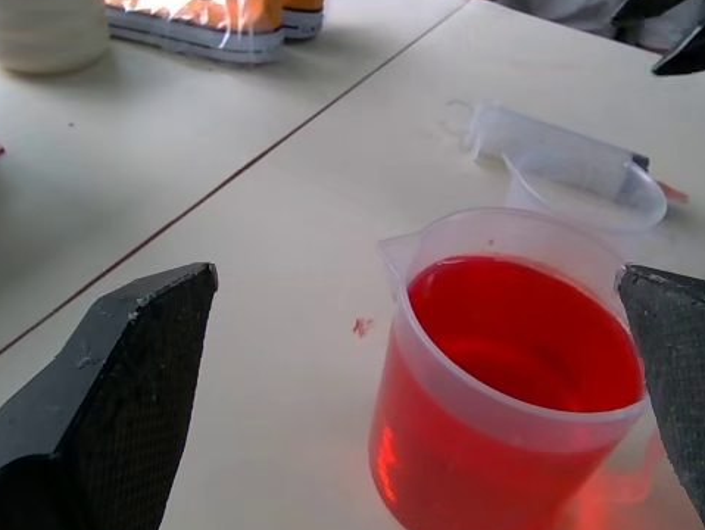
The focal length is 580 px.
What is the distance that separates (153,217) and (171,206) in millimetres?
13

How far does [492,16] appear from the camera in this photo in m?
0.692

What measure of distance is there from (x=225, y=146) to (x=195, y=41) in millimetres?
135

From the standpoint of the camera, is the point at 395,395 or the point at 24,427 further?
the point at 395,395

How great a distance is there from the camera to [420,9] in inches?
26.13

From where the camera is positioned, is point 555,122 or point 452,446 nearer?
point 452,446

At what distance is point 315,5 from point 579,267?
16.12 inches

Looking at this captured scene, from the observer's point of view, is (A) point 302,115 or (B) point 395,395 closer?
(B) point 395,395

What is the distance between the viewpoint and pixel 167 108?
0.430 metres

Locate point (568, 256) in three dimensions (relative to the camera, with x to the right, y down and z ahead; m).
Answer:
(0.082, -0.003, 0.220)

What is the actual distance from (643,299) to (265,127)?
36.8cm

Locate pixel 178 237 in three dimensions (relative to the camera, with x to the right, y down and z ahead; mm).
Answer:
(-99, -16, 331)

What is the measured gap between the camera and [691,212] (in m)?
0.425

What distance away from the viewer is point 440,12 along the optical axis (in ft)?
2.188

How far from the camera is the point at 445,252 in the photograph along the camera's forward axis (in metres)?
0.217

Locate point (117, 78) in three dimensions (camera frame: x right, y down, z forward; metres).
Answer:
(-0.185, -0.146, 0.450)

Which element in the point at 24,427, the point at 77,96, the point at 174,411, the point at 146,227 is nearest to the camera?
the point at 24,427

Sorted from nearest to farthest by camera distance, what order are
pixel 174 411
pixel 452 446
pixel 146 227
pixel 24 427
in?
pixel 24 427
pixel 174 411
pixel 452 446
pixel 146 227

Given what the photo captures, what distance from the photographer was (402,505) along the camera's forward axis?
0.219 meters

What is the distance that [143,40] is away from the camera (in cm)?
48.9

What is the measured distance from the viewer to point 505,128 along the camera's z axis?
1.514 ft

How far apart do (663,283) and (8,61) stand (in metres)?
0.475

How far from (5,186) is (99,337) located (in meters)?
0.332
